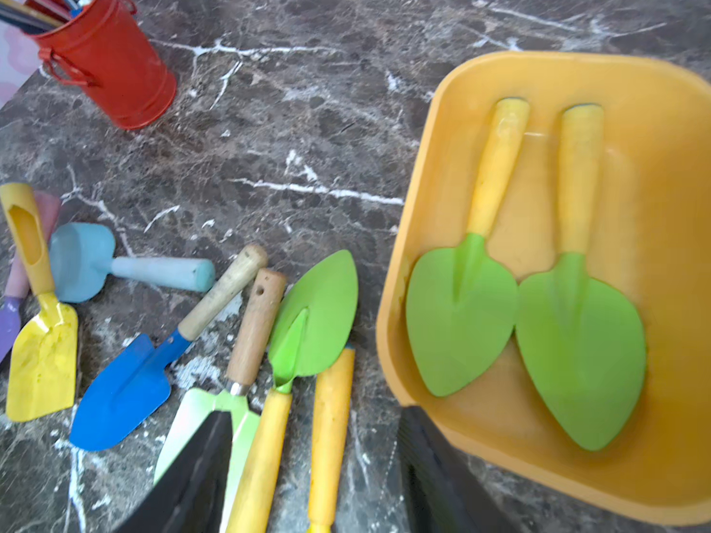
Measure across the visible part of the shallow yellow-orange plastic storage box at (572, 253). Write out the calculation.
Actual span ~ 24.4 cm
Opposite edges: (572, 54), (572, 495)
Span in pixels = 495 - 54 = 441 px
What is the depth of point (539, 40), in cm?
31.1
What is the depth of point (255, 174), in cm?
32.5
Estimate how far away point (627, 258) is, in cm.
22.1
